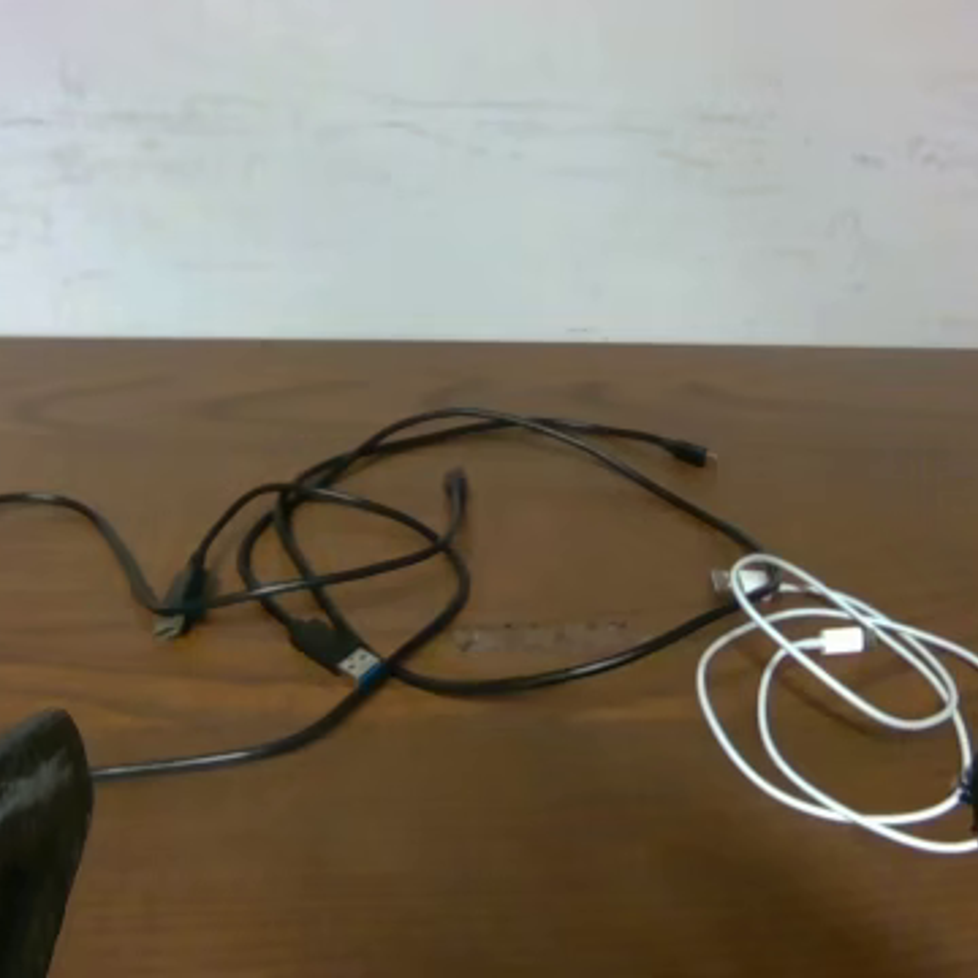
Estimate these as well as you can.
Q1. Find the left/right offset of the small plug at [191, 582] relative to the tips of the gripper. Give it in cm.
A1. Left: 13.9 centimeters

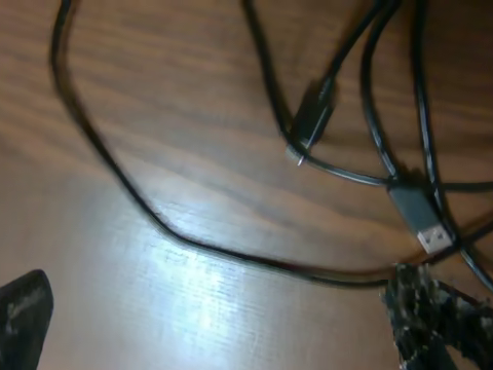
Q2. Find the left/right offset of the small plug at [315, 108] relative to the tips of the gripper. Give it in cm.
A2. Right: 5.2 centimeters

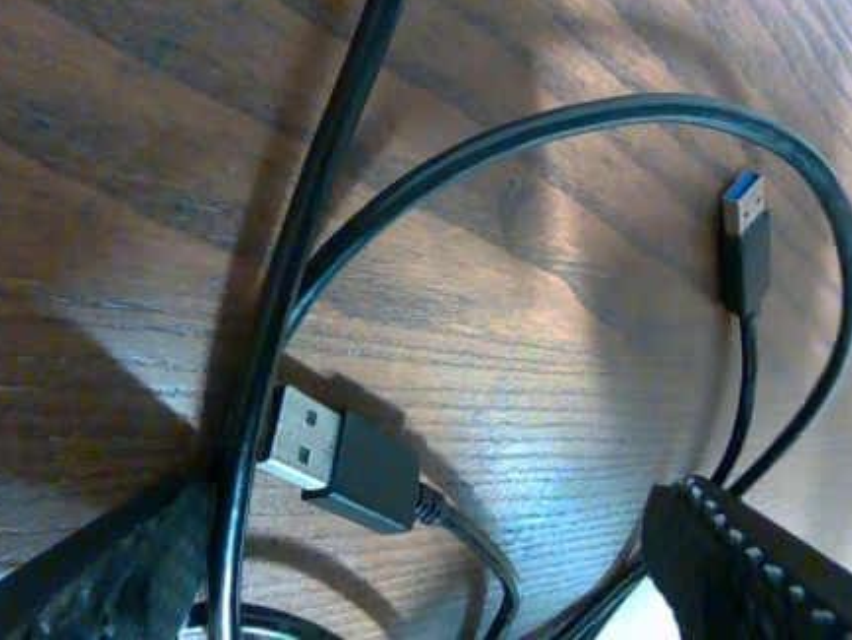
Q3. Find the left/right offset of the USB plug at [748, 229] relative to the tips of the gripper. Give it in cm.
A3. Right: 8.2 centimeters

